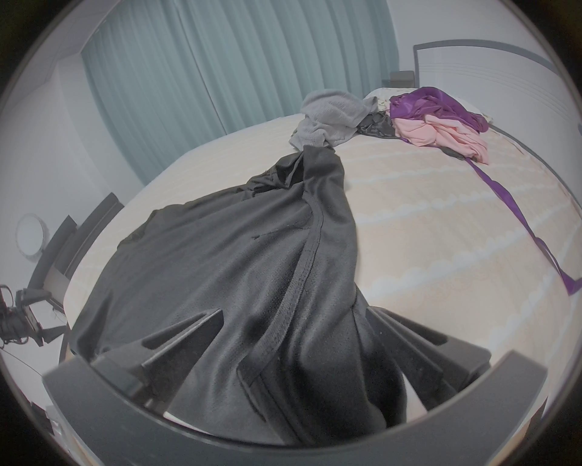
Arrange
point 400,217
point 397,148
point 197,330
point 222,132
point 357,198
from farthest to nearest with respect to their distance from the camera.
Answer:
1. point 222,132
2. point 397,148
3. point 357,198
4. point 400,217
5. point 197,330

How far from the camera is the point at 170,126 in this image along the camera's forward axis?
3.999 feet

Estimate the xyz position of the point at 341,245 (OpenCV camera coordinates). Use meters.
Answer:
(0.046, 0.011, 0.137)

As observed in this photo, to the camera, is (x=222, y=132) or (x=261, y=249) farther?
(x=222, y=132)

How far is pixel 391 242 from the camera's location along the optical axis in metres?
0.13

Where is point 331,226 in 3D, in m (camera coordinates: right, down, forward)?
(0.041, -0.007, 0.153)

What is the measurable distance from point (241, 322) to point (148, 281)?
0.18 m

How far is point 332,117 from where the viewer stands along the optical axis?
0.30m

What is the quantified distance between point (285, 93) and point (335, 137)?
1229mm

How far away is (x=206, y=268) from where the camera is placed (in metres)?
0.16

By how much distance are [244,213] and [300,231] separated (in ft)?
0.30

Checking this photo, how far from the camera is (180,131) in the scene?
1279 millimetres

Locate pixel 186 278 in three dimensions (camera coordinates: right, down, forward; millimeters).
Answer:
(-122, 53, 161)

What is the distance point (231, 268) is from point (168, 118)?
6.591ft

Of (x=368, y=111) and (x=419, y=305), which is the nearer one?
(x=419, y=305)

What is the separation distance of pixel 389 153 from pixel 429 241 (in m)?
0.22

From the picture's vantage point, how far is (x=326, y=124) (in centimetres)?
30.1

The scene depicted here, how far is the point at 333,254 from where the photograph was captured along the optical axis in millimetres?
133

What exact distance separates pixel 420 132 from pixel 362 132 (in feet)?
0.48

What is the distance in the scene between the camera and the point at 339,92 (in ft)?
0.99

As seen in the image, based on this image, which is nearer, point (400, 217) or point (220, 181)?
point (400, 217)

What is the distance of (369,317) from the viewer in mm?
84

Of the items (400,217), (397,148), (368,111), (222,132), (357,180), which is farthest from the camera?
(222,132)
